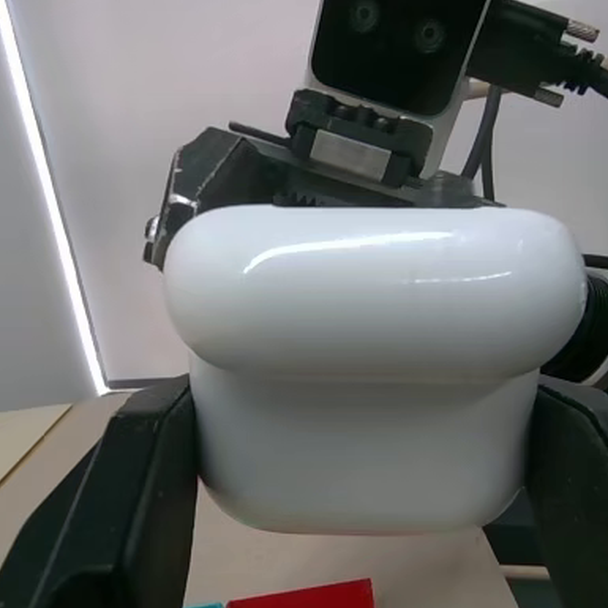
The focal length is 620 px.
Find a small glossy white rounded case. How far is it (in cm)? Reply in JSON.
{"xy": [371, 345], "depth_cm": 7.5}
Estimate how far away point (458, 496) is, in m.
0.090
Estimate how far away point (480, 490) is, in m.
0.088
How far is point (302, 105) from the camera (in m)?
0.150
